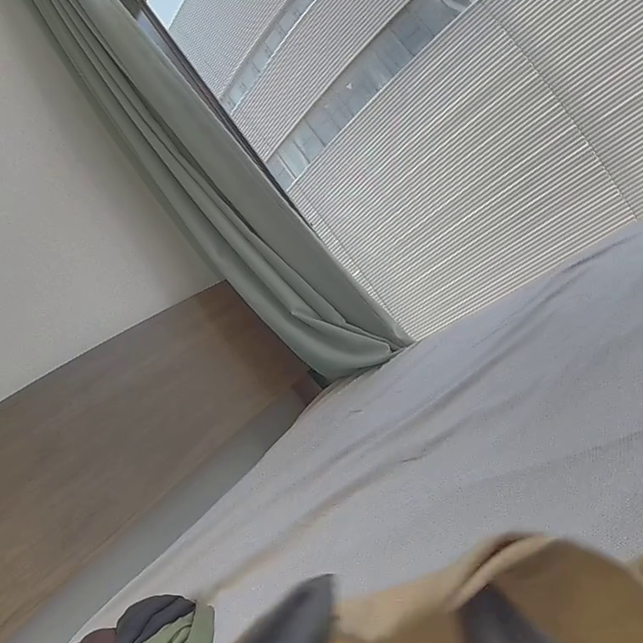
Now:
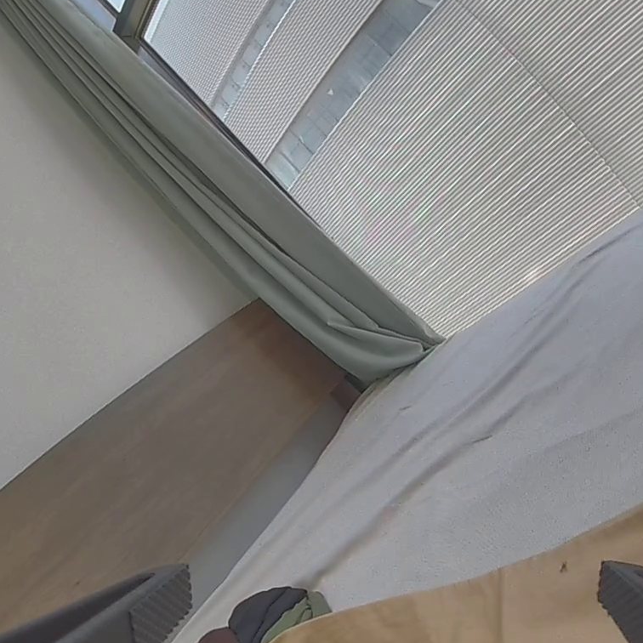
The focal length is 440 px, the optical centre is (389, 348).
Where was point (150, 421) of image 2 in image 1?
[92, 395]
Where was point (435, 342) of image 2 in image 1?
[404, 344]
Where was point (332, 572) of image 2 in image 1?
[229, 587]
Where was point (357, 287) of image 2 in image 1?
[328, 280]
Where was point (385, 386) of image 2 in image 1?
[345, 386]
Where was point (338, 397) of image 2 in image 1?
[299, 391]
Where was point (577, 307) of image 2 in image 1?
[549, 322]
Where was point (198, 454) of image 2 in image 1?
[137, 436]
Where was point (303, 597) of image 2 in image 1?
[189, 611]
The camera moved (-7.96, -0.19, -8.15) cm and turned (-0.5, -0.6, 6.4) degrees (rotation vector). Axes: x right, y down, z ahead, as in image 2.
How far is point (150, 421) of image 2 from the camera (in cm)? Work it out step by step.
Same point in image 1: (92, 395)
Lens distortion: too large to triangulate
Depth by eye ≈ 100.1 cm
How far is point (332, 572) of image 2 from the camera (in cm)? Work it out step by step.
Same point in image 1: (229, 587)
Lens distortion: too large to triangulate
Depth by eye ≈ 56.2 cm
